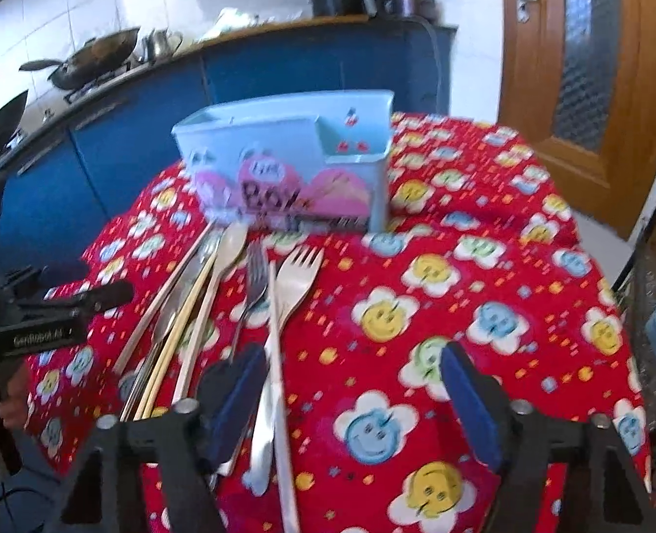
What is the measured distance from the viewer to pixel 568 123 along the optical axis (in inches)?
35.81

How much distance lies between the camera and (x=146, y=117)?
0.59 m

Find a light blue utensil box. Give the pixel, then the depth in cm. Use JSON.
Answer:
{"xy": [292, 164], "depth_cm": 21.8}

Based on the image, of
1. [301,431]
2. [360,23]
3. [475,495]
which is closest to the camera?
[475,495]

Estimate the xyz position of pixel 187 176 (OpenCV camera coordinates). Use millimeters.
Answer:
(-212, -134, 402)

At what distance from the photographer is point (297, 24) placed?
2.196ft

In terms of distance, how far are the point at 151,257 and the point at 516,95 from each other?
1517mm

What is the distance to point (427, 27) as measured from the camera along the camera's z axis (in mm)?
949

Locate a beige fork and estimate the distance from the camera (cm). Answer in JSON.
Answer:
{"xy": [297, 271], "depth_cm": 20.8}

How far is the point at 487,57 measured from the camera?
3.410ft

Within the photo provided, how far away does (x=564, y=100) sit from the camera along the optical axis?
86.4 centimetres

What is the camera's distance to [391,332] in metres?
0.18

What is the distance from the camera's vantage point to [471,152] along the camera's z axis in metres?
0.34

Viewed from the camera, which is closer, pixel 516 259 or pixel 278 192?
pixel 516 259

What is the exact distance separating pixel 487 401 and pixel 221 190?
0.840 ft

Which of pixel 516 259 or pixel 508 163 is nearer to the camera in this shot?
pixel 516 259

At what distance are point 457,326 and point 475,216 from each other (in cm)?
14.2

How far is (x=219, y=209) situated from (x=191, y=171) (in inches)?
1.84

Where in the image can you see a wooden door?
[591, 51]

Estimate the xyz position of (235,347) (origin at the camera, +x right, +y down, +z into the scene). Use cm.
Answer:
(-5.9, 5.1, 17.9)
